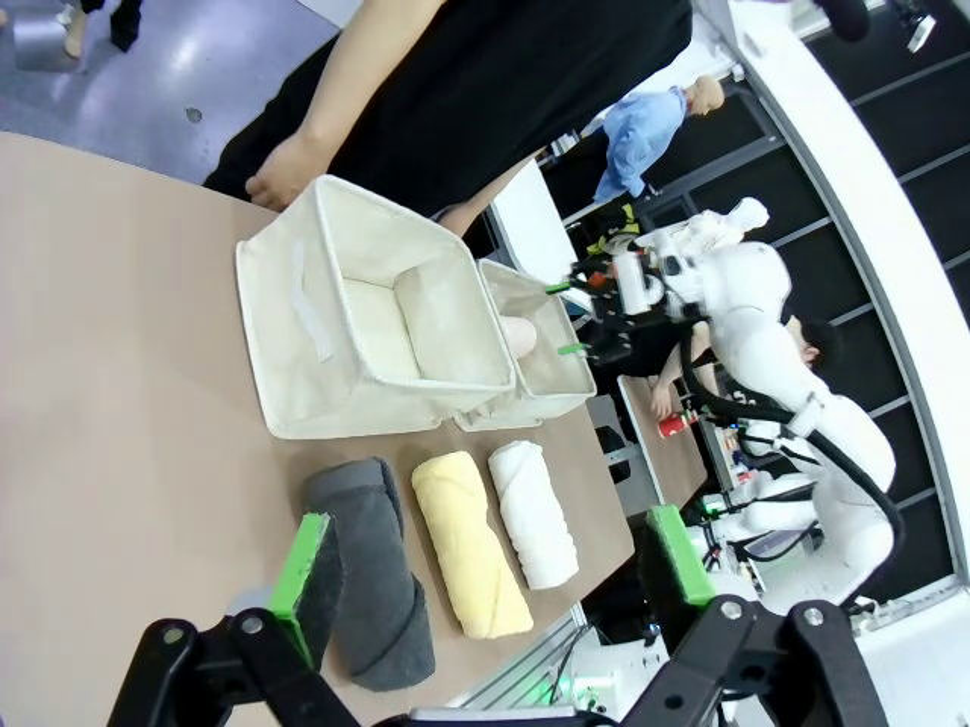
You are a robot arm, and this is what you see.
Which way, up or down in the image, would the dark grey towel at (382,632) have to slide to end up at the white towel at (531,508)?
up

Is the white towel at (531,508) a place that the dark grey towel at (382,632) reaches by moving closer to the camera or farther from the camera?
farther

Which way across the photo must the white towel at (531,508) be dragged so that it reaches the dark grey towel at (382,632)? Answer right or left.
left

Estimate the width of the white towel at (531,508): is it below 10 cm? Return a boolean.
true

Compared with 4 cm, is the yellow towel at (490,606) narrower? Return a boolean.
false

